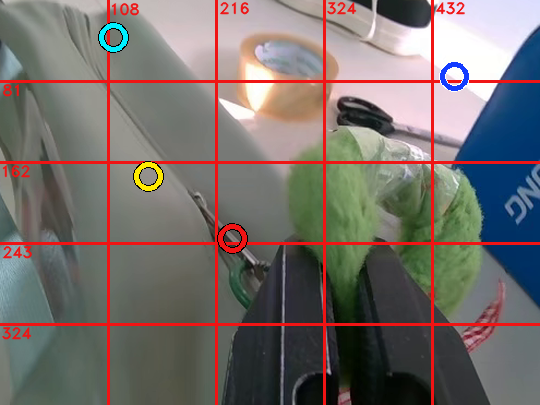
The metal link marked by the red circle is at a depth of 12.0 cm.
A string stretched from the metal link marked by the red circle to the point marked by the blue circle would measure 58.0 cm.
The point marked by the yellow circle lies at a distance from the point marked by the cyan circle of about 9.3 cm.
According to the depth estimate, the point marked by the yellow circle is 13.7 cm from the camera.
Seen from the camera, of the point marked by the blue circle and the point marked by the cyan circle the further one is the point marked by the blue circle.
